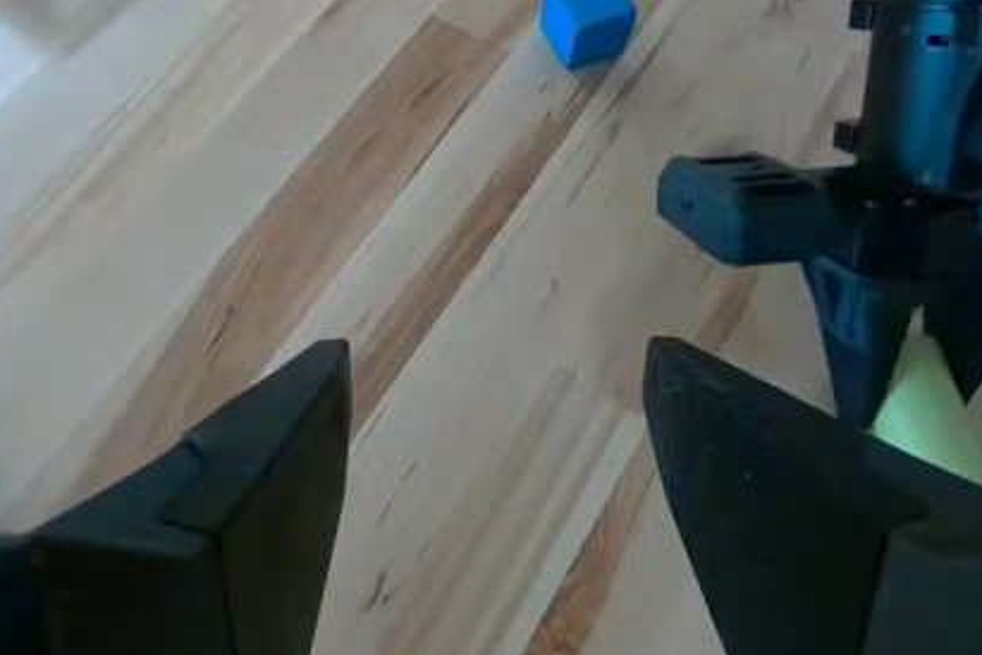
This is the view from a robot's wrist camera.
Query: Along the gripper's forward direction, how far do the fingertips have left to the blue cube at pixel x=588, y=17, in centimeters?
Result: 25.1 cm.
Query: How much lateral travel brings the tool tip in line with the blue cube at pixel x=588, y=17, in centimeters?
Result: Right: 5.4 cm.
